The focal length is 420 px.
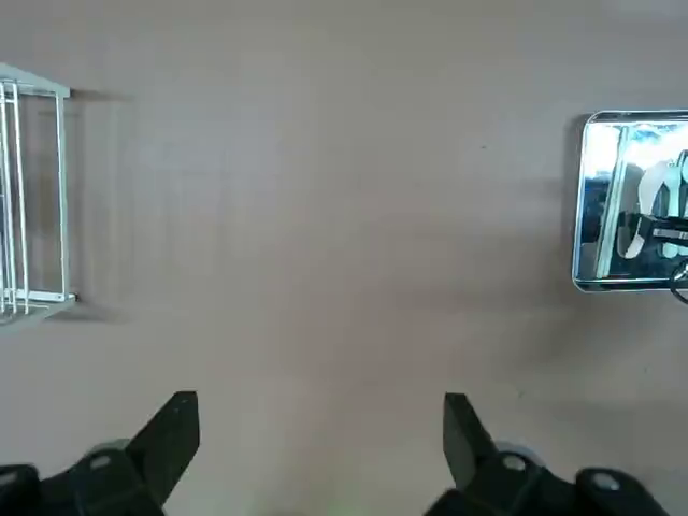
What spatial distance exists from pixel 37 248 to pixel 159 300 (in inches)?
7.67

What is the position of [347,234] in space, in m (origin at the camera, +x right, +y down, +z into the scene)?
(0.003, -0.044, 0.627)

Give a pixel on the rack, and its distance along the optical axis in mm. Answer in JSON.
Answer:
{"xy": [32, 205], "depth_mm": 609}

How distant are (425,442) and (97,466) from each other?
26.38 inches

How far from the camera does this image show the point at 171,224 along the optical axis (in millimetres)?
619

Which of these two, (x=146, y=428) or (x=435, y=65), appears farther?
(x=435, y=65)

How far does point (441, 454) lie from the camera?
0.691m

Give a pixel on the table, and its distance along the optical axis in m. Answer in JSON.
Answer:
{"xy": [324, 270], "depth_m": 0.636}

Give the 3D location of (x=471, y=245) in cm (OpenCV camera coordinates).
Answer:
(19.1, -2.8, 63.4)

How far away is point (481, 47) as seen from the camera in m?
0.586

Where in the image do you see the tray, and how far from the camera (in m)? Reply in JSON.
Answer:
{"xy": [599, 253], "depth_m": 0.630}

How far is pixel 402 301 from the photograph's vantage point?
64.6 cm

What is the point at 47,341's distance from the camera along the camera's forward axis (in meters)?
0.646

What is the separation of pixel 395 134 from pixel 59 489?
57.9cm

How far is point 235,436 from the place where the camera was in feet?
2.228

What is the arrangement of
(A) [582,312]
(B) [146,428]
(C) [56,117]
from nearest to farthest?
(B) [146,428] < (C) [56,117] < (A) [582,312]

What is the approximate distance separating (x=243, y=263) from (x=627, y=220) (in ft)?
1.912

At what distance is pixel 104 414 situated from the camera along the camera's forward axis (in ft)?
2.194

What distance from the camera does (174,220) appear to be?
619 mm
